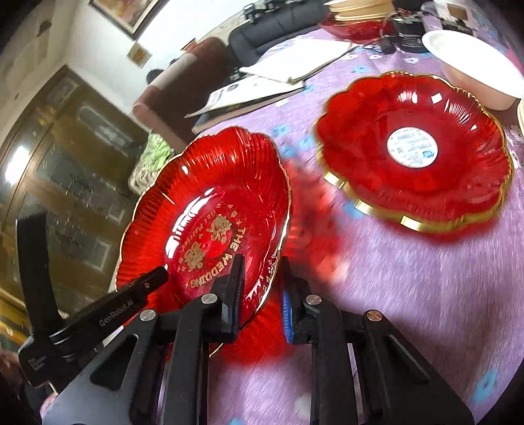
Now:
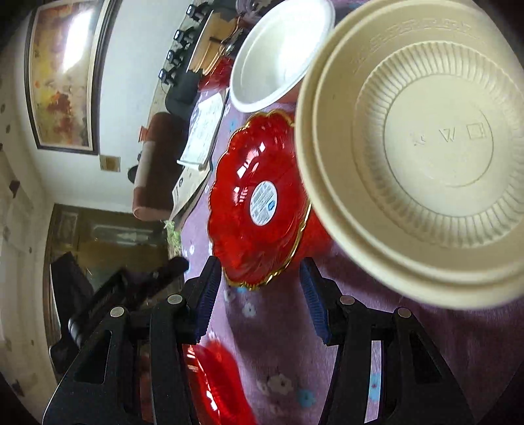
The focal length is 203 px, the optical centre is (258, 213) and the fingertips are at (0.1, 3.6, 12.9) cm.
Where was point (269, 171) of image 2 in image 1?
[431, 126]
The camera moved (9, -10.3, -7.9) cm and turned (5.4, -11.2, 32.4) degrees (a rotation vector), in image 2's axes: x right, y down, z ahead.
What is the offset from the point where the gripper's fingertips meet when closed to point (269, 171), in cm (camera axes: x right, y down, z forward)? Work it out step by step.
Match in image 1: (431, 126)
Lens distortion: too large to triangulate
Estimated depth: about 17.9 cm
Right of the camera = (x - centre x) * depth / focal length = (269 - 258) * 17.9 / 203 = 1.0 cm
Down from the camera = (y - centre y) * depth / focal length = (171 - 213) * 17.9 / 203 = -3.7 cm
From the fingertips = (right, down, depth) - fingertips = (1.0, -3.7, 17.9) - (0.1, 3.6, 12.9) = (0.9, -7.3, 5.0) cm
Between the fingers? no
